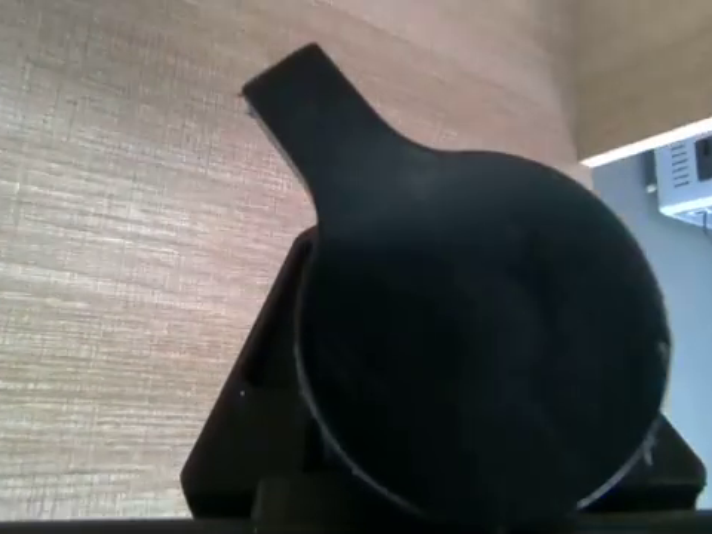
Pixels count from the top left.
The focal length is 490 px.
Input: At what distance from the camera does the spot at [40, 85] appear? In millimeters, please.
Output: ~185 mm.
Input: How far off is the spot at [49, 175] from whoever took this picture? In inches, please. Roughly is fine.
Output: ~7 in.
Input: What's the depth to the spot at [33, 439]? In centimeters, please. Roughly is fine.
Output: ~17 cm.
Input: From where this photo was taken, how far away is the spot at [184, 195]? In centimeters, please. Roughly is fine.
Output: ~21 cm.
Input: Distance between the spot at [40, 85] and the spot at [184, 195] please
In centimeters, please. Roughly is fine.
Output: ~7 cm.
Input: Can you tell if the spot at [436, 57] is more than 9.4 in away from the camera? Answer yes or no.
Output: Yes.
